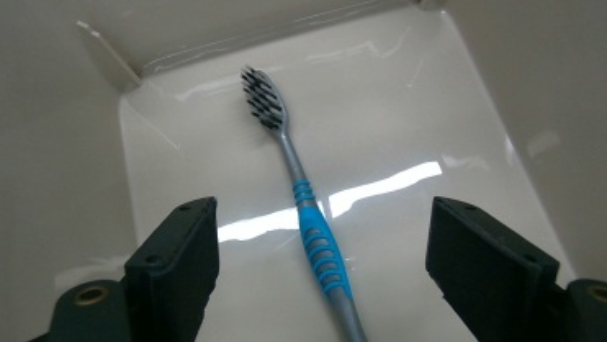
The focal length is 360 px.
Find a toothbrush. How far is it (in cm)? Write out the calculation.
Position in the image: (269, 108)
Edge pixels: (301, 235), (328, 225)
Size in pixels = sqrt((328 - 301)^2 + (235 - 225)^2) = 29 px
Real size ≈ 1.2 cm
Depth = focal length * real size / size in pixels = 360 * 1.2 / 29 = 14.9 cm
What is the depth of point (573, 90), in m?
0.123
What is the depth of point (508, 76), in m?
0.151
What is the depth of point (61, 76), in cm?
13.7
